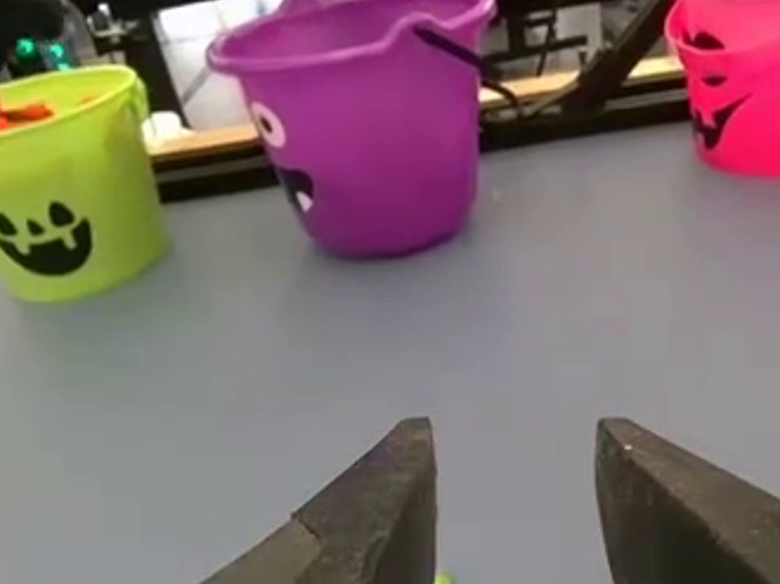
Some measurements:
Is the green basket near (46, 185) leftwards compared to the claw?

Yep.

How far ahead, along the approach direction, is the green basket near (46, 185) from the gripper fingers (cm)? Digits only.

35.6

